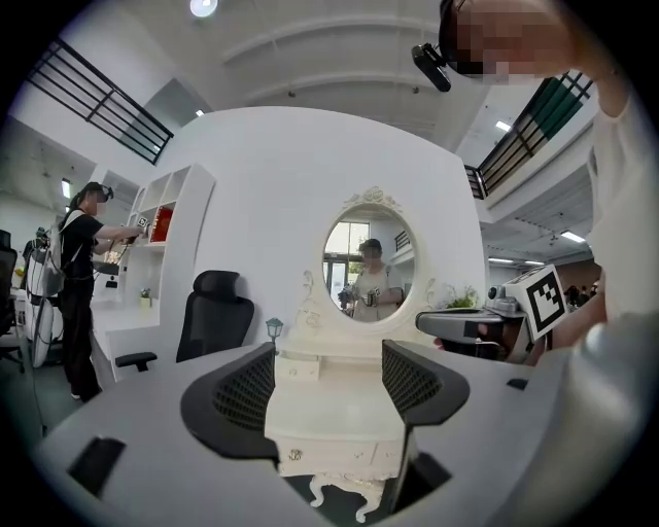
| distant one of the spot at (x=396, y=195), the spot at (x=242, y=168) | the spot at (x=242, y=168) |
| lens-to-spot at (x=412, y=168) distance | 31.4 inches |
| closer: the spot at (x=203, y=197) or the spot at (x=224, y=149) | the spot at (x=203, y=197) |
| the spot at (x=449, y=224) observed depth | 28.1 inches |
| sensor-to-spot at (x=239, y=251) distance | 36.2 inches |
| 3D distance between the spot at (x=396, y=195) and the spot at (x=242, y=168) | 46.4 inches |
